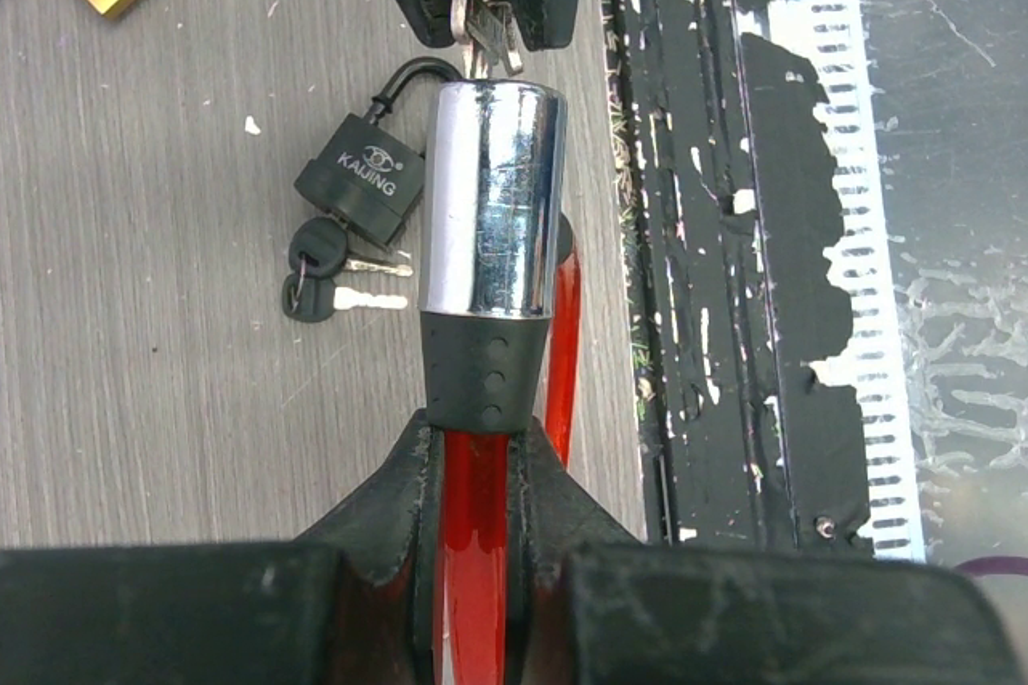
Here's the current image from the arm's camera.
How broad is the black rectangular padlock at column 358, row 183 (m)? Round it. approx. 0.05 metres
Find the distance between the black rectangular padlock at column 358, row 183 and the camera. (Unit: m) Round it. approx. 0.34 metres
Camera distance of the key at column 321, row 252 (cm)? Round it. approx. 34 centimetres
